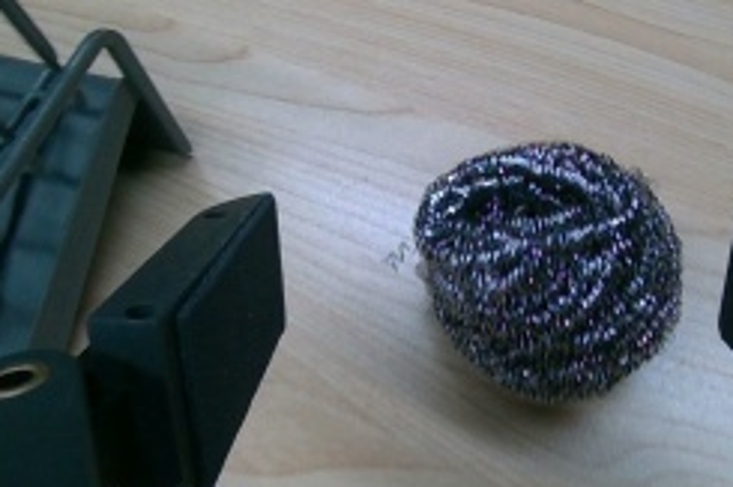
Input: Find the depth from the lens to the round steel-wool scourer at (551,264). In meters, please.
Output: 0.135 meters
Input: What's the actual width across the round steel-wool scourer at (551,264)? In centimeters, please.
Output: 5.6 centimeters
